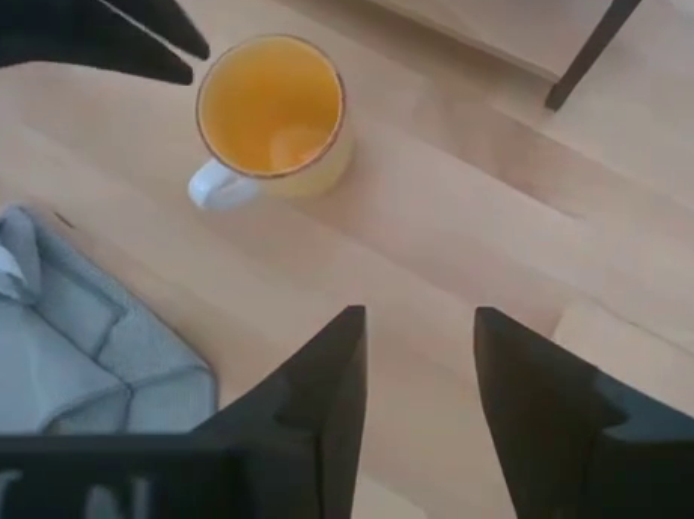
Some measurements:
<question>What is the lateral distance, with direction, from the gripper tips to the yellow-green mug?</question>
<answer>left by 0.093 metres</answer>
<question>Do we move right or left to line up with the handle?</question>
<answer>left</answer>
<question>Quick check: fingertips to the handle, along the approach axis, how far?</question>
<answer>0.199 metres</answer>
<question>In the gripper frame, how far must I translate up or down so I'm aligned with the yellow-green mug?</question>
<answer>up by 0.017 metres</answer>
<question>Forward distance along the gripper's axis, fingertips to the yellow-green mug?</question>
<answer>0.278 metres</answer>
